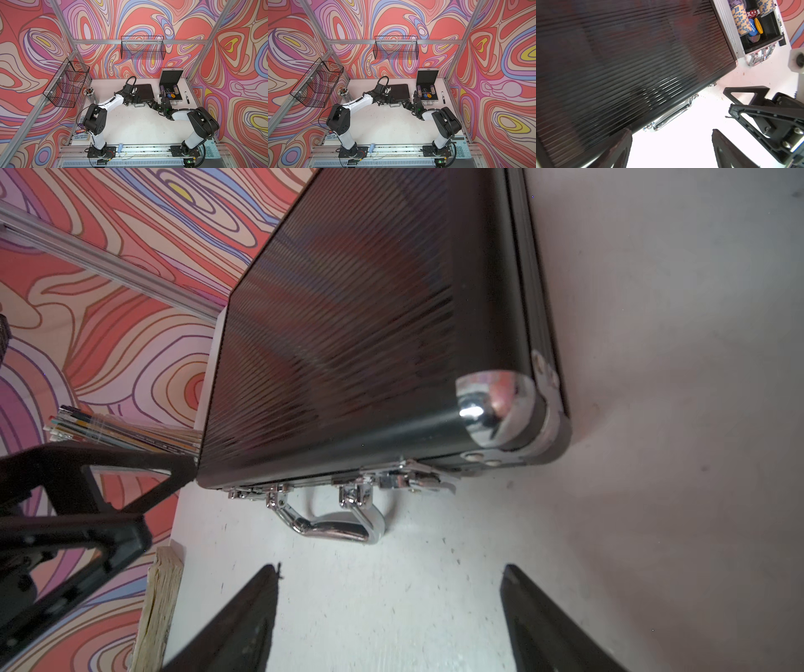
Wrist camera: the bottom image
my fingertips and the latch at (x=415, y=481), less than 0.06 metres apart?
yes
